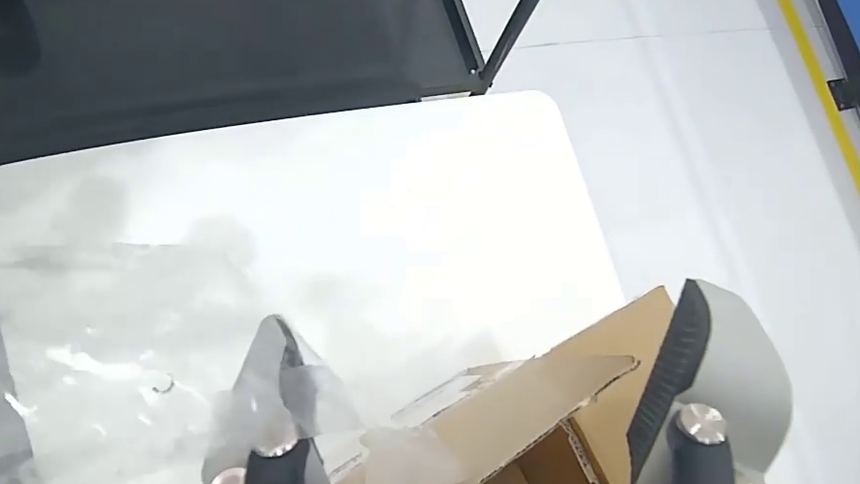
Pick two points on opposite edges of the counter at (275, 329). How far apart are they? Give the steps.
Physical size ≈ 57.8 cm
Opposite edges: (22, 417), (596, 219)
Size in the image = √((596 - 22)² + (417 - 219)²) = 607 px
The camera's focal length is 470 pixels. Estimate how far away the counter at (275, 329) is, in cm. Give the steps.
Distance = focal length × physical size / size in the image = 470 × 57.8 / 607 = 44.8 cm
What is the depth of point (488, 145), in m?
0.552
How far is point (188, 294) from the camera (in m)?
0.424
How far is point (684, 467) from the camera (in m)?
0.078
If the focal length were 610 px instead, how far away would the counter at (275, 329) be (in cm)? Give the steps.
Distance = focal length × physical size / size in the image = 610 × 57.8 / 607 = 58.1 cm
